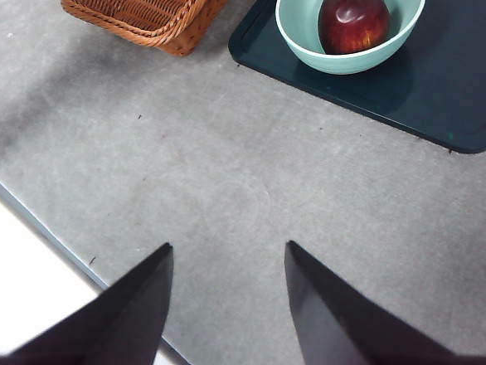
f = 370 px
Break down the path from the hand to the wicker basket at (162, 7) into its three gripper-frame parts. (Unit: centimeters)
left: 7.8 / up: 8.5 / forward: 39.0
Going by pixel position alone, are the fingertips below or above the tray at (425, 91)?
below
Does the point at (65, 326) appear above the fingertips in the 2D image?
no
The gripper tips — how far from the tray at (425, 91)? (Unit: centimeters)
27.4
